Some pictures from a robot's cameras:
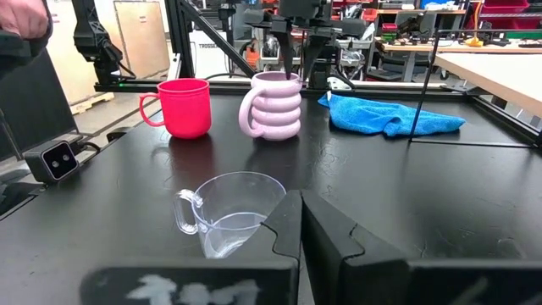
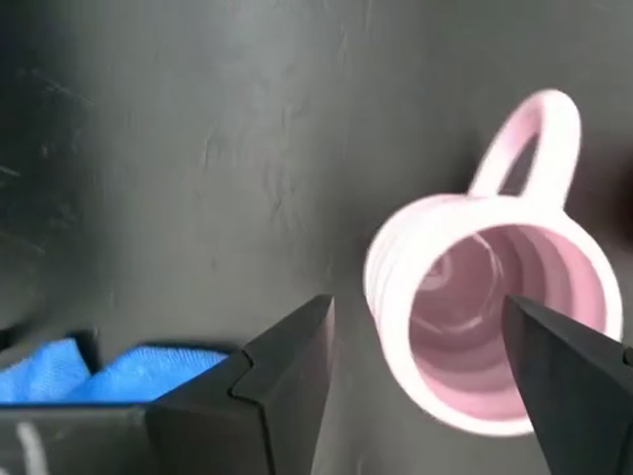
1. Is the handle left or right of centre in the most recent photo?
Right.
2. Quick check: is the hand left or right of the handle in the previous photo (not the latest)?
Right.
